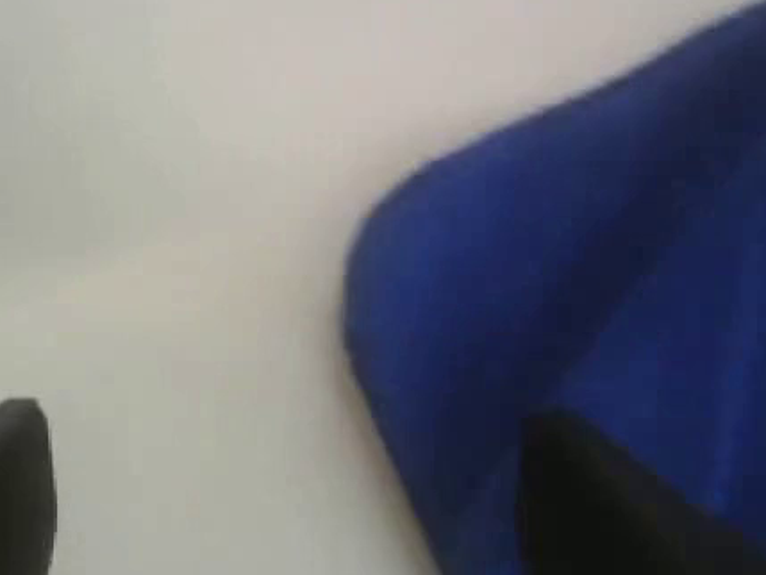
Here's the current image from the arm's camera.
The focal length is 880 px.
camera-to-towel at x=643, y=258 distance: 0.182m
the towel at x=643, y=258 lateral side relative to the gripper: Right
